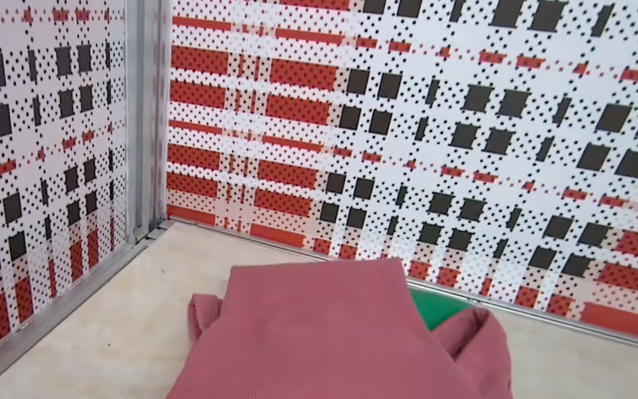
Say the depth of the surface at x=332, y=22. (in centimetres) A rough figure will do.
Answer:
47
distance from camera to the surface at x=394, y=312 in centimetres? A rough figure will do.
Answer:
31
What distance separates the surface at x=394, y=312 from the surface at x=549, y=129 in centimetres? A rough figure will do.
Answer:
27
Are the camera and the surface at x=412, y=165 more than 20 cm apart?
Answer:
yes
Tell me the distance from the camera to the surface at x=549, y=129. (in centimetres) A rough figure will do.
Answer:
48
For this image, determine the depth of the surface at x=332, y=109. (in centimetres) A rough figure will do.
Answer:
50
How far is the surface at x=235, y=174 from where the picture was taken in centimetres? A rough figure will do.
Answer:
53
